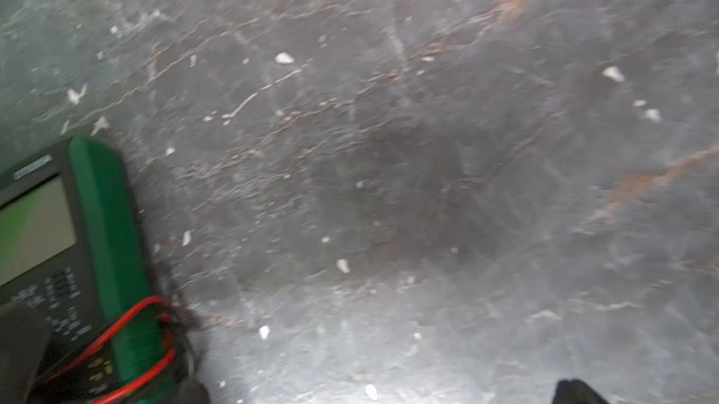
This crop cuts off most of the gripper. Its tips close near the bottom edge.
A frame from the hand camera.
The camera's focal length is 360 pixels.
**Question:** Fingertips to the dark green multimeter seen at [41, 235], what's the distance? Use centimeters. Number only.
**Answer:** 18.1

